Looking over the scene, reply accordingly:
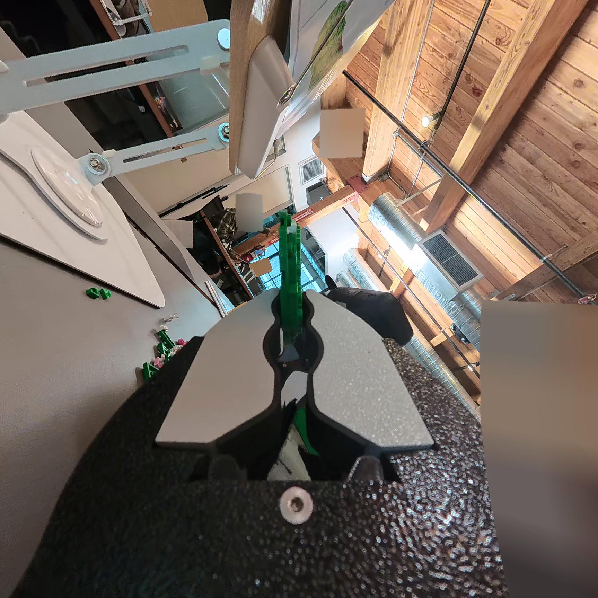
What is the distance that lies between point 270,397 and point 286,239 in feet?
0.202

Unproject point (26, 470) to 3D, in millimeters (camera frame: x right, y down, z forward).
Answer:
(-93, 58, 90)

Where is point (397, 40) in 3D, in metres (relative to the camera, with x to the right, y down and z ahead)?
(0.916, -2.418, 2.769)

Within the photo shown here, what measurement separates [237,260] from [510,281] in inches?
130.41

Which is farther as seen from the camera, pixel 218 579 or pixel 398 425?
pixel 398 425

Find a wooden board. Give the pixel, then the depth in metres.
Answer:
[243,69], 0.150 metres

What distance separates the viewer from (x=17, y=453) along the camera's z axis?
0.296ft

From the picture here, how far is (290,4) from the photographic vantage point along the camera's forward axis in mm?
123

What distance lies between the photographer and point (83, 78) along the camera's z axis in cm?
15.4

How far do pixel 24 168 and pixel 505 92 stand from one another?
294.2 cm

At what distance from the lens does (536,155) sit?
2.494 m

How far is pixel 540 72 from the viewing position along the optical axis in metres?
2.172

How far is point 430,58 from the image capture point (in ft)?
9.602

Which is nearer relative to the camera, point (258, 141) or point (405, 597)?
point (405, 597)

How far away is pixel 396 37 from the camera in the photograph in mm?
2741

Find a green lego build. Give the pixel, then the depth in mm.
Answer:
(289, 267), 110 mm

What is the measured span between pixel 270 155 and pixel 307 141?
0.675m

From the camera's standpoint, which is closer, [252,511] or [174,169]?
[252,511]

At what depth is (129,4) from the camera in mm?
1196
